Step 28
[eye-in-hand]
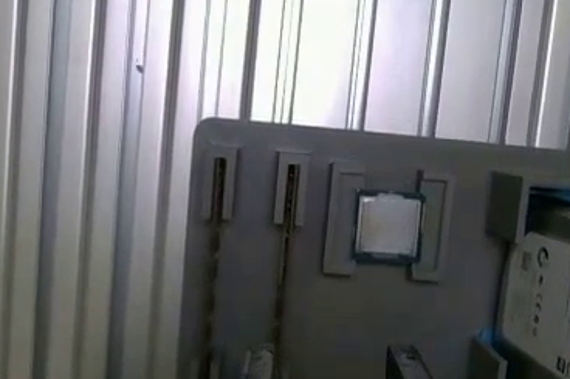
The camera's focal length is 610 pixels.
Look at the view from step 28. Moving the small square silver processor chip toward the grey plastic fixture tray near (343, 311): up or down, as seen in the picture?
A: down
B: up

A

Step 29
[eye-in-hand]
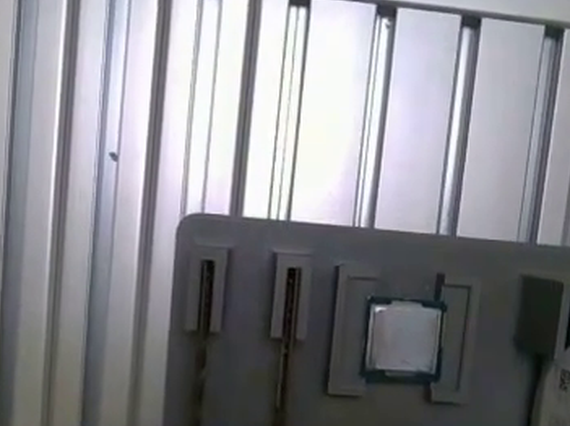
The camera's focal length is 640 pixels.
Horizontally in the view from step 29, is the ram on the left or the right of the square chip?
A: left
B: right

A

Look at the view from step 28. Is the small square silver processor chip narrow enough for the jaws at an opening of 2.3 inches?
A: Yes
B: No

A

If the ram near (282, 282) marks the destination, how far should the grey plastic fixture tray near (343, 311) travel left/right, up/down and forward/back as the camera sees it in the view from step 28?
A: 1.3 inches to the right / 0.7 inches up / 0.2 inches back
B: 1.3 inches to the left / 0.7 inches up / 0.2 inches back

B

